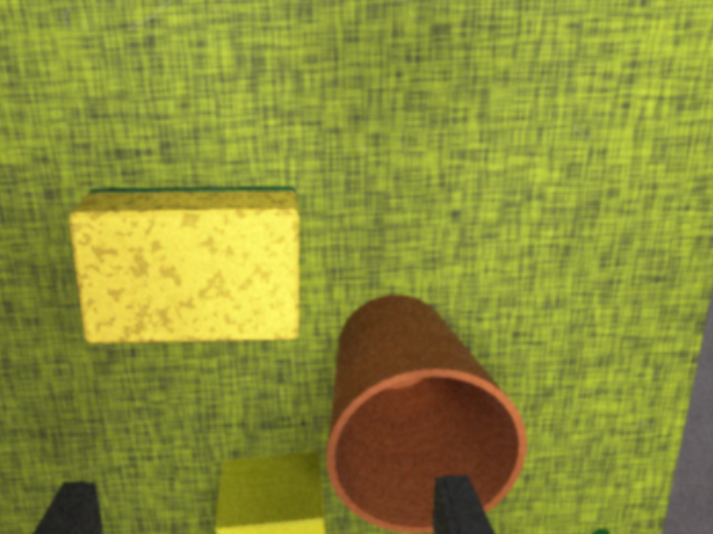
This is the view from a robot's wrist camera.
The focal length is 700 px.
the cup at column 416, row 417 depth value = 13.2 inches.
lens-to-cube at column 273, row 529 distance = 12.7 inches.
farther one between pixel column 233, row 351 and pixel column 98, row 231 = Pixel column 233, row 351.
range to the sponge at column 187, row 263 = 11.2 inches.
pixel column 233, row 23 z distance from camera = 11.1 inches.
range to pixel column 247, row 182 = 12.1 inches.
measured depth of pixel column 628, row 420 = 15.0 inches.
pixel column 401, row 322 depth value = 11.9 inches.
